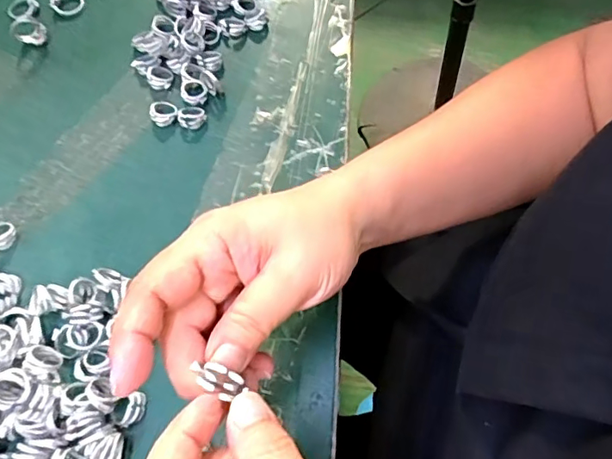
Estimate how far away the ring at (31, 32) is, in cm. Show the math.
Endpoints: (10, 30), (47, 30)
True size ≈ 2.7 cm
Size in the image = 47 − 10 = 37 px
Focal length ≈ 520 px
Distance = focal length × true size ÷ size in the image = 520 × 2.7 ÷ 37 = 37.9 cm
